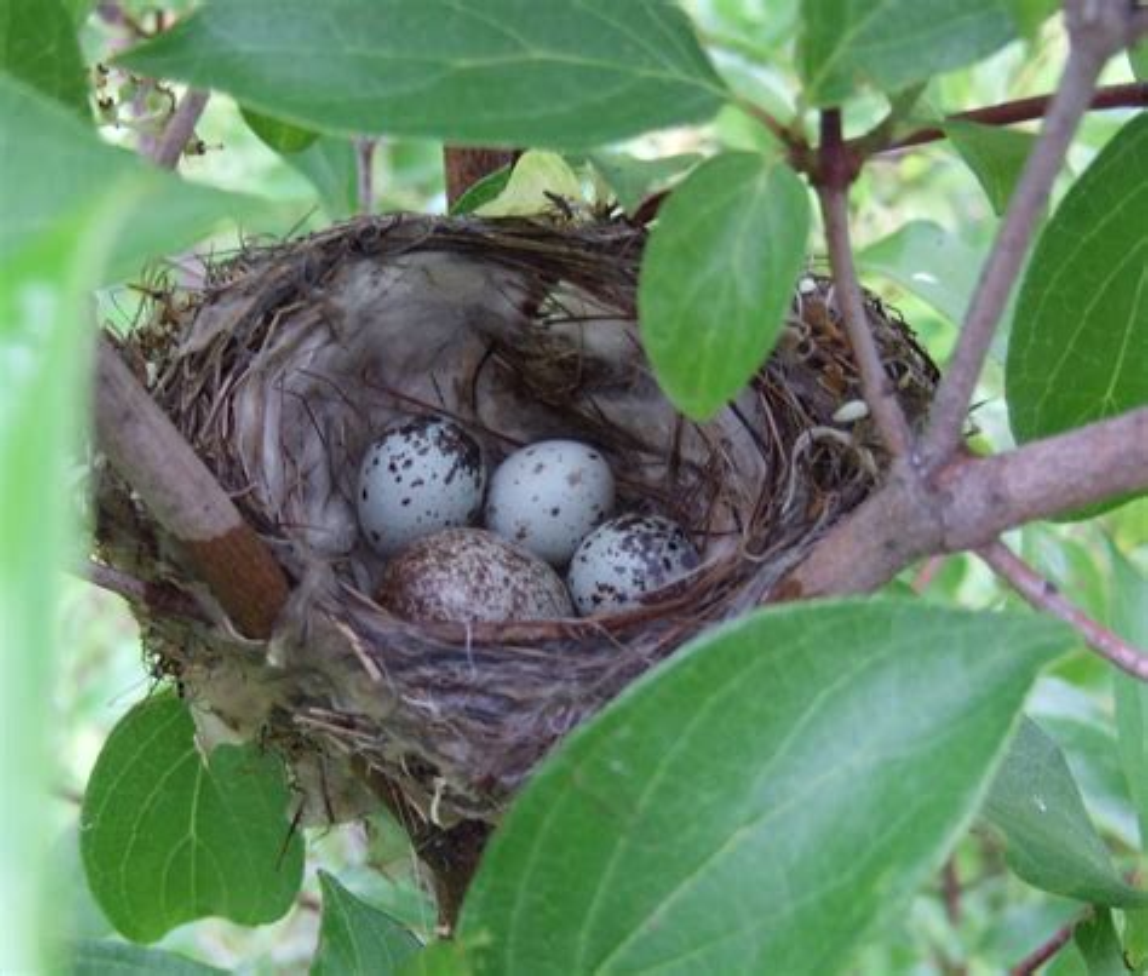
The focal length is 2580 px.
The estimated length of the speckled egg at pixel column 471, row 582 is 21 mm.
